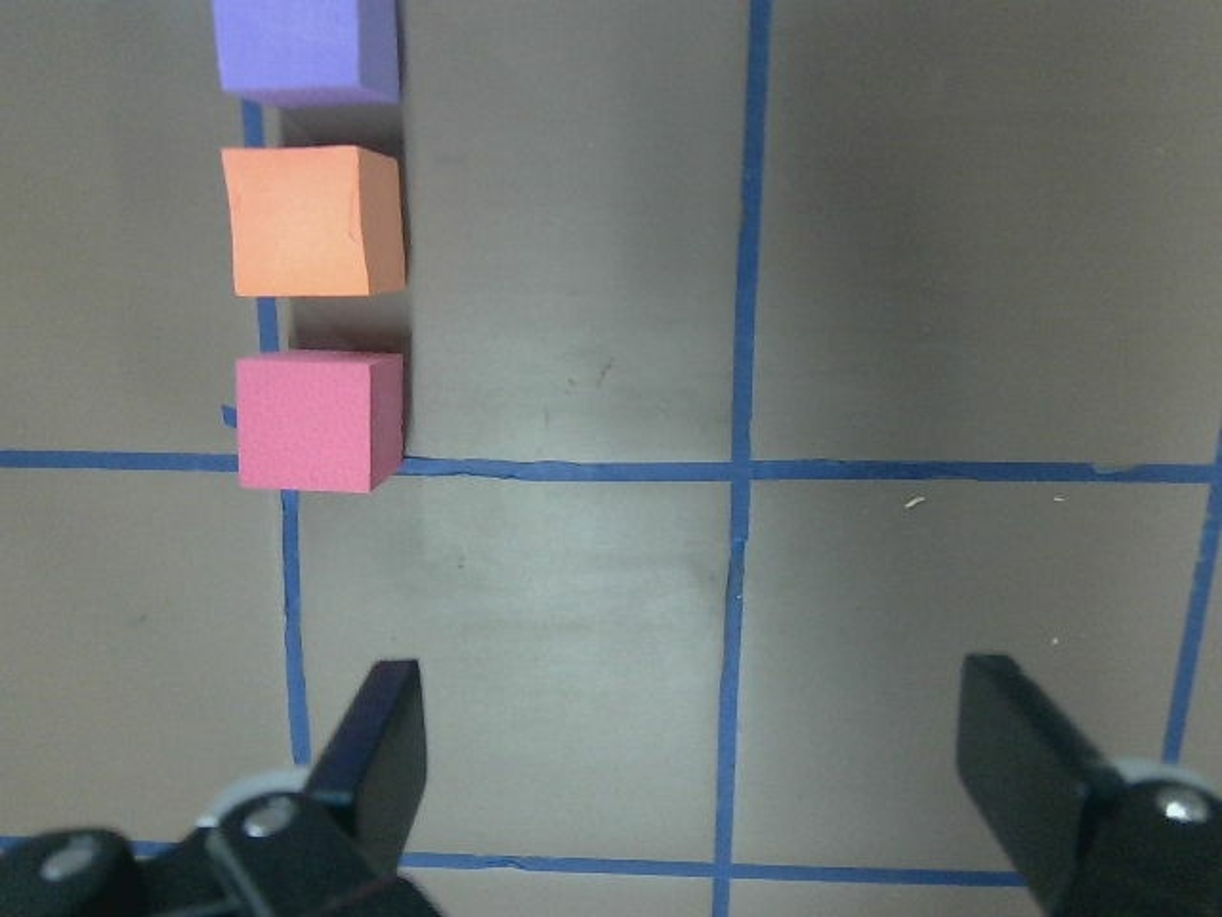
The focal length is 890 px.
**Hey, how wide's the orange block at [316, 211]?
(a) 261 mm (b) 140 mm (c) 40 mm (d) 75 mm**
d

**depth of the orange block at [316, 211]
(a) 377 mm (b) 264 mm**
a

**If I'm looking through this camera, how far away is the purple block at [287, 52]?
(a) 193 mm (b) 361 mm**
b

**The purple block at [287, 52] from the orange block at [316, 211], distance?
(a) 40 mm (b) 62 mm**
b

